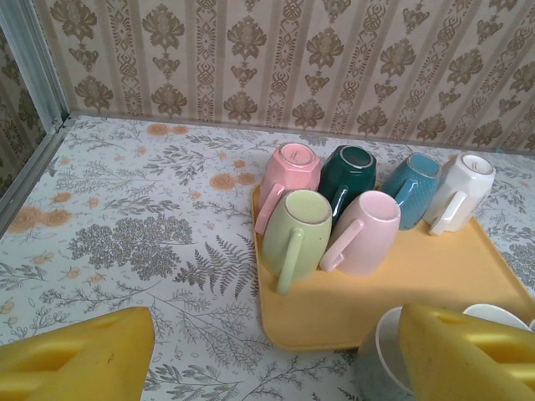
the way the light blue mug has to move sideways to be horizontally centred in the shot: left.
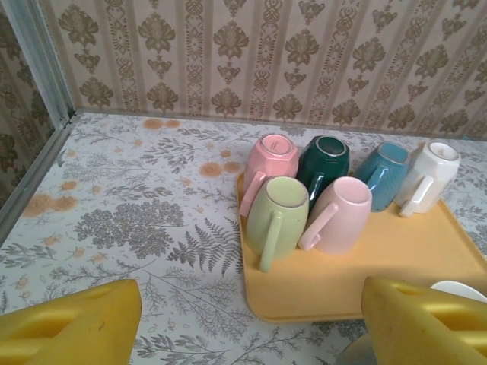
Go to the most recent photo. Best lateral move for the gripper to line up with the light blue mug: right.
